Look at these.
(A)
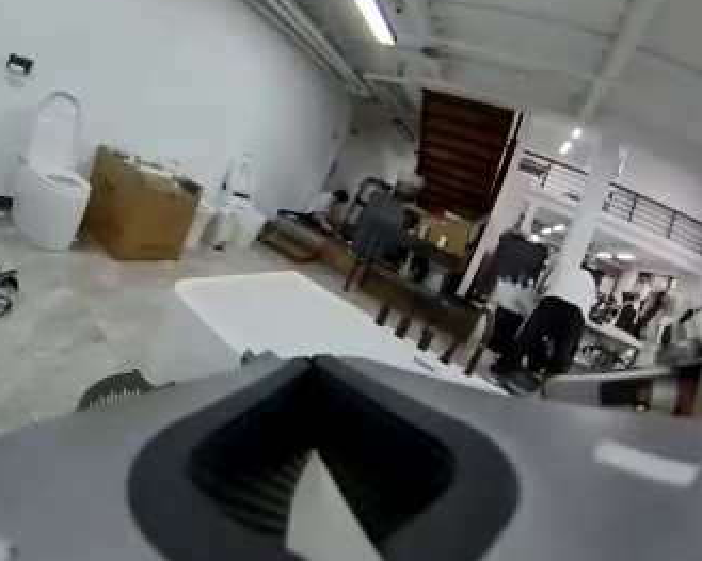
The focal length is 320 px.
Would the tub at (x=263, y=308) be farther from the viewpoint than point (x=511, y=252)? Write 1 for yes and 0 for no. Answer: 0
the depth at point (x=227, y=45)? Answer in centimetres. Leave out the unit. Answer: 238
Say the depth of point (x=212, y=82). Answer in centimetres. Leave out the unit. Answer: 248
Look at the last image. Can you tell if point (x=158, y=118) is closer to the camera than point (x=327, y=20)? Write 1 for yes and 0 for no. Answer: 1
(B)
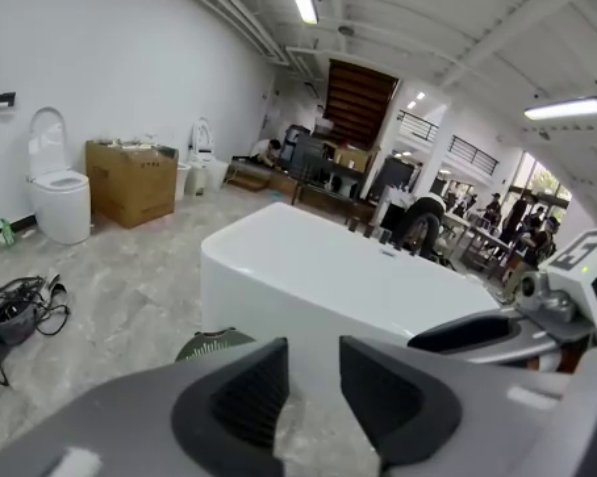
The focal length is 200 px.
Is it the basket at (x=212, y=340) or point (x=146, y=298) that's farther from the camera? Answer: point (x=146, y=298)
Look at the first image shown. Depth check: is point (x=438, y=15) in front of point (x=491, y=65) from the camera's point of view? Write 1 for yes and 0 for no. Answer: 1
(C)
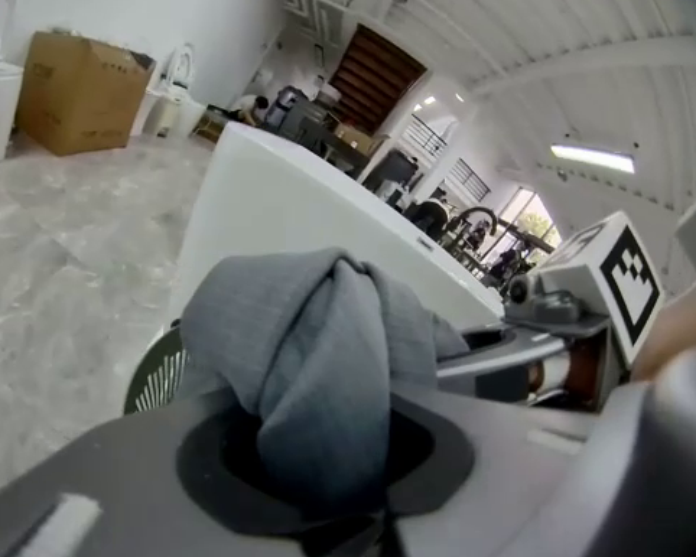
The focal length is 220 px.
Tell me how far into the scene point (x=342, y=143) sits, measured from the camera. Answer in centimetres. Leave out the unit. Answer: 240
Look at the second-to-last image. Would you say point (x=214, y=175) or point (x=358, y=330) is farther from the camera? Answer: point (x=214, y=175)
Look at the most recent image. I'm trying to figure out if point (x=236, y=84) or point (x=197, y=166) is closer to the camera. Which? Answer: point (x=197, y=166)
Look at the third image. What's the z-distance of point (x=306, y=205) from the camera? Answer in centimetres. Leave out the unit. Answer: 27
